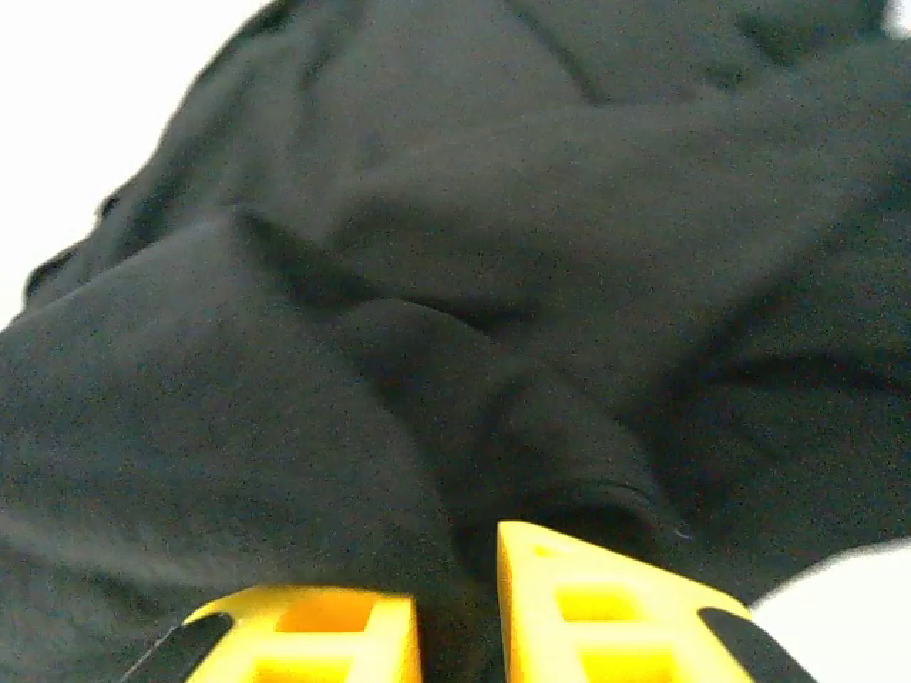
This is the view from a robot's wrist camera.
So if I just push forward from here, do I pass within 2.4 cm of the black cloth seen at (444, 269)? yes
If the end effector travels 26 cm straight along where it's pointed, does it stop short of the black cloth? no
